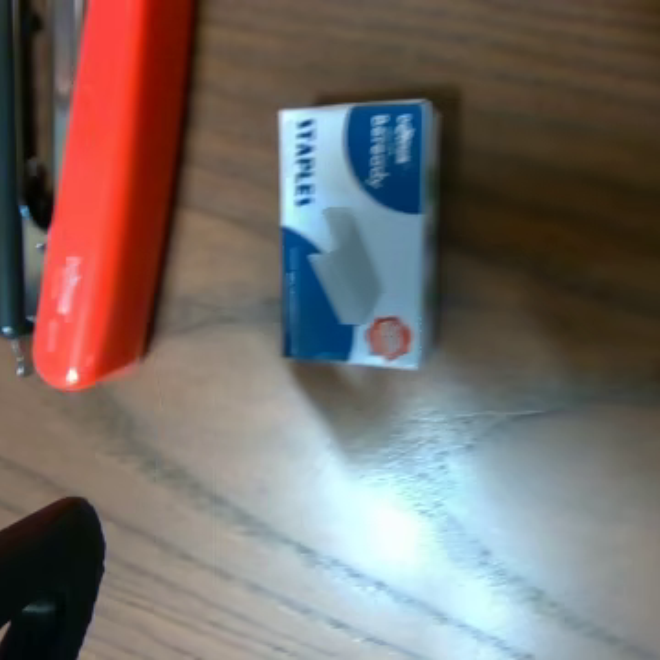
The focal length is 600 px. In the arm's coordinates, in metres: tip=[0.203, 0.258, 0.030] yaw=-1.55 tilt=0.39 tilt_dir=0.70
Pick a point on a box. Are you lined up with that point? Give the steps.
Box: pixel (358, 149)
Going straight down, the gripper lands at: (430, 456)
Offset right in the picture ≈ -0.013 m
Offset up in the picture ≈ 0.065 m
Picture right, in the arm's axes = (cos(yaw), sin(yaw)) = (cos(-1.55), sin(-1.55)) = (0.021, -1.000)
Picture up, in the arm's axes = (-sin(yaw), cos(yaw)) = (1.000, 0.021)
Move = offset right · picture right + offset up · picture up = -0.013 · (0.021, -1.000) + 0.065 · (1.000, 0.021) = (0.065, 0.014) m
New position = tip + move = (0.203, 0.258) + (0.065, 0.014) = (0.268, 0.272) m
Length of the move = √(0.065² + 0.014²) = 0.066 m
Lined up (within 0.02 m)? 0.066 ≥ 0.02, so no
